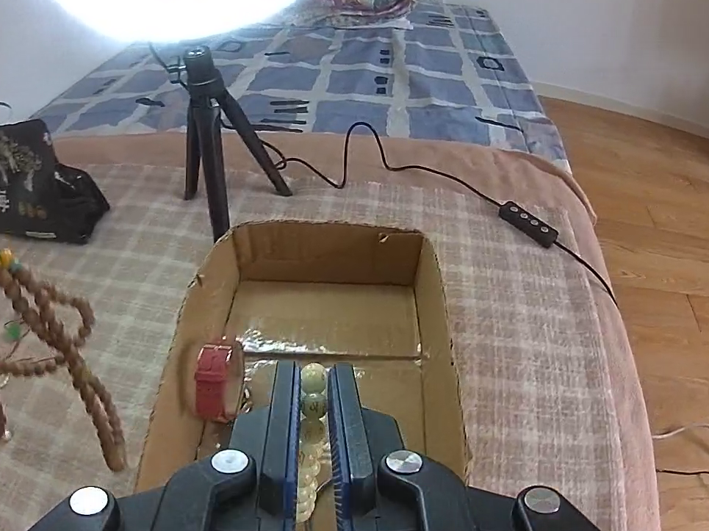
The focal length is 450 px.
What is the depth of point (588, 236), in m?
0.44
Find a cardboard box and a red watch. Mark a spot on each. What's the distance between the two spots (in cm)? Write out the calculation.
Cardboard box: at (328, 293), depth: about 38.4 cm
Red watch: at (222, 362), depth: about 27.6 cm
Difference across the image: about 8.0 cm
Depth difference = 38.4 - 27.6 = 10.8 cm
Straight-line distance = sqrt(difference across the image^2 + depth difference^2) = sqrt(8.0^2 + 10.8^2) = 13.4 cm
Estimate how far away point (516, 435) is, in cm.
28.0
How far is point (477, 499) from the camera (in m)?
0.07
